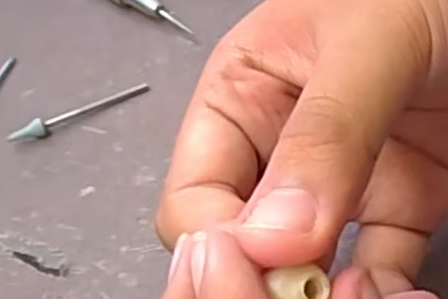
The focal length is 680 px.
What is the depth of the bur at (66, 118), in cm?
23.6
